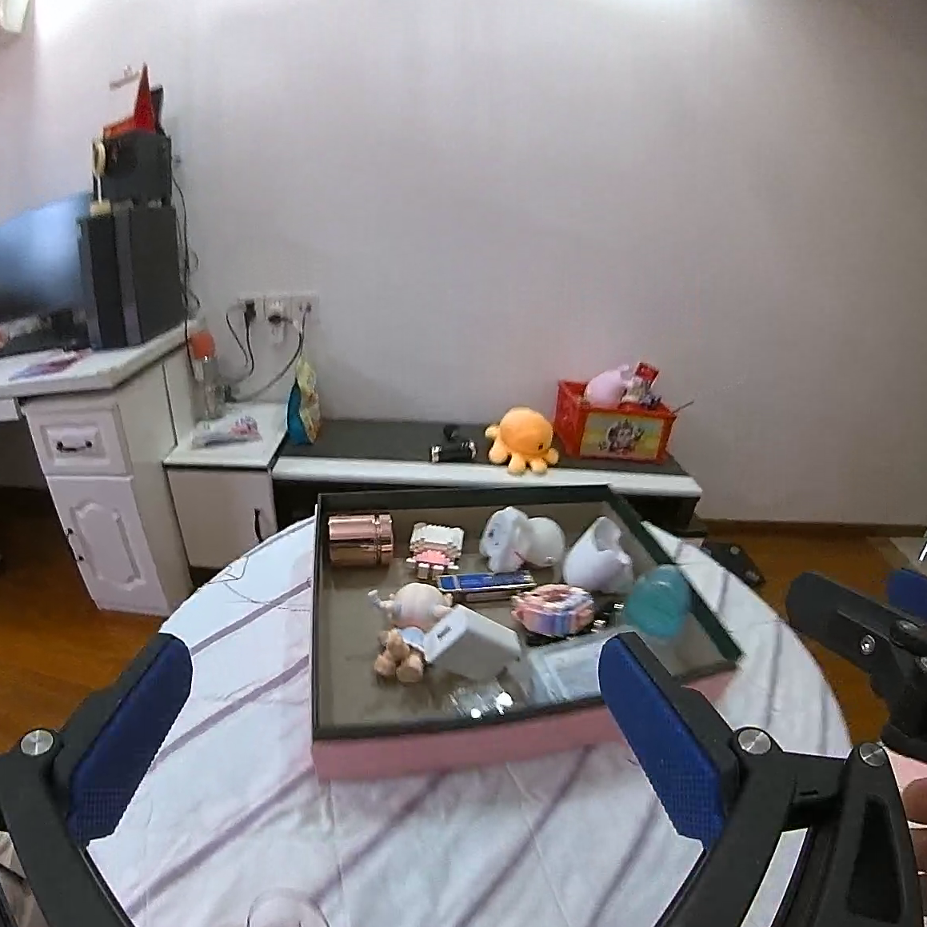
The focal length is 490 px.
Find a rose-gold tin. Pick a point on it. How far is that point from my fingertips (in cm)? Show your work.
Where the fingertips would meet: at (389, 622), depth ≈ 13.1 cm
Rose-gold tin: at (360, 540), depth ≈ 40.4 cm
Forward = object depth − fingertip depth = 40.4 − 13.1 = 27.3 cm
Right of the fingertips ≈ -2.5 cm
Down from the fingertips ≈ 0.3 cm
Distance = √(forward² + right² + down²) = √(27.3² + (-2.5)² + 0.3²) = 27.4 cm
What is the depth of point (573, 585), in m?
0.382
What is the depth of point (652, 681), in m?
0.086
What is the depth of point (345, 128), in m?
1.092
